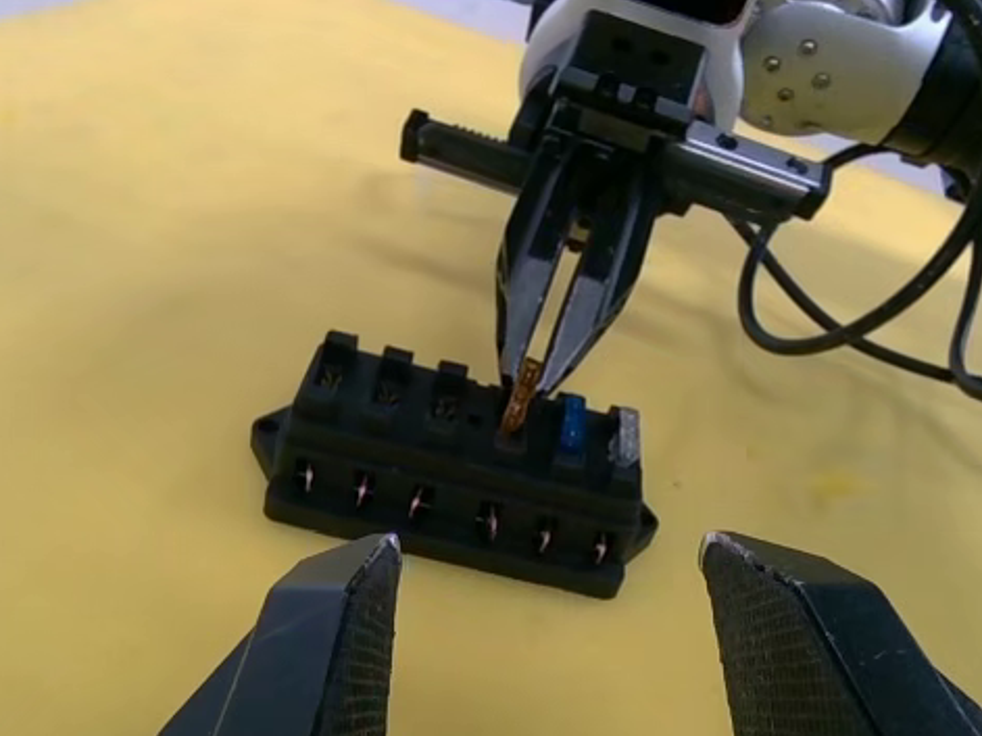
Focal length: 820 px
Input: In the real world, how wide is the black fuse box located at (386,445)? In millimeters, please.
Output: Approximately 47 mm.
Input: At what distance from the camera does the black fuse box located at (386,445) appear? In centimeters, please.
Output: Approximately 19.8 cm.
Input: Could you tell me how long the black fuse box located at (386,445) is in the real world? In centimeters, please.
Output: Approximately 11.0 cm.
